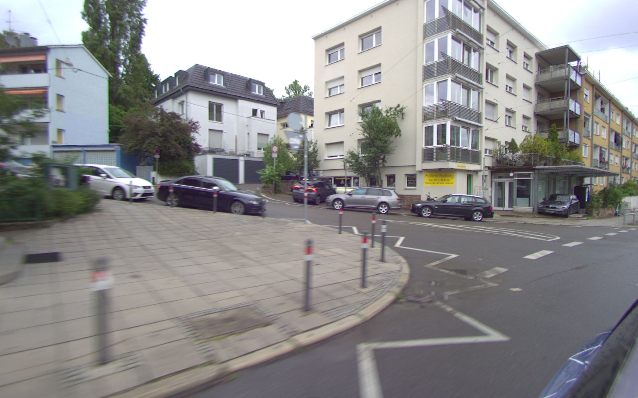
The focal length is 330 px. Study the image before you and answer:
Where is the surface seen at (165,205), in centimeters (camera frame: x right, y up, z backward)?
(-585, -39, -1297)

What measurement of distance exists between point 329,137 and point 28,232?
23911 mm

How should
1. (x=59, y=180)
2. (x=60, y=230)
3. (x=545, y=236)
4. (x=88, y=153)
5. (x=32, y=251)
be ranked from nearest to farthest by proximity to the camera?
(x=32, y=251)
(x=60, y=230)
(x=59, y=180)
(x=545, y=236)
(x=88, y=153)

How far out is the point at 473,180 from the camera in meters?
24.5

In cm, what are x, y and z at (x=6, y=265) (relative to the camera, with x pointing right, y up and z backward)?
(-447, -98, -477)

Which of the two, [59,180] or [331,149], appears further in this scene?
[331,149]

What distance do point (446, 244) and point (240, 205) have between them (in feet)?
25.7

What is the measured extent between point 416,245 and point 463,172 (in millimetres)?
16451

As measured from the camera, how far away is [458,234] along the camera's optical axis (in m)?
10.8

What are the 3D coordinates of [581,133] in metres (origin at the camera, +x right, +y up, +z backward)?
(25.89, 5.78, -31.99)

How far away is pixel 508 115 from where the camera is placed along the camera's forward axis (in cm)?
2790

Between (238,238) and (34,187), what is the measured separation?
225 inches

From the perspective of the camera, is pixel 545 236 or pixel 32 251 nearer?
pixel 32 251

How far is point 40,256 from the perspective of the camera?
582 centimetres

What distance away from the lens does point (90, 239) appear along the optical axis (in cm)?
740

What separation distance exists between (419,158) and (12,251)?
21.5m

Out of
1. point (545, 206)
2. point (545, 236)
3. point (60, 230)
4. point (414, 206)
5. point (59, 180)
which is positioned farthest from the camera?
point (545, 206)

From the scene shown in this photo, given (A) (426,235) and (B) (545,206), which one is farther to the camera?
(B) (545,206)

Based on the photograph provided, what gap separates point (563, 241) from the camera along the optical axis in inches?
398

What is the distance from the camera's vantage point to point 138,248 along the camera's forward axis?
265 inches

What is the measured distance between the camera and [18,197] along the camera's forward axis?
8243 millimetres

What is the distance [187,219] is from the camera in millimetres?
10505

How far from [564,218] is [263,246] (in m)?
22.1
